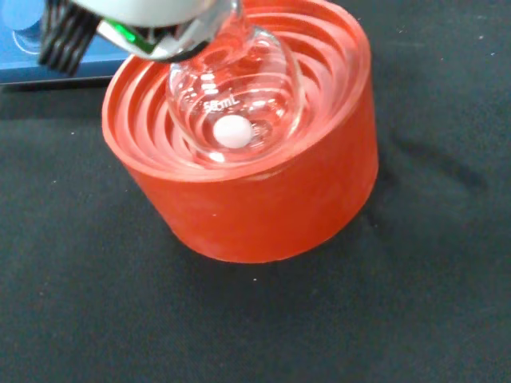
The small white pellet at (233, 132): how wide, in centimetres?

1.3 centimetres.

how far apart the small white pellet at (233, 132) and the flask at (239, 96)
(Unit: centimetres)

1.2 centimetres.

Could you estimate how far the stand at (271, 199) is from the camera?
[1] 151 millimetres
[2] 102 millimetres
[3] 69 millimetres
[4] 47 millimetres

[1]

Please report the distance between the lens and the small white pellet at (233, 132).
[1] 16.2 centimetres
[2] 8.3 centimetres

[1]

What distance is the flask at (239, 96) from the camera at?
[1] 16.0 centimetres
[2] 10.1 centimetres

[1]

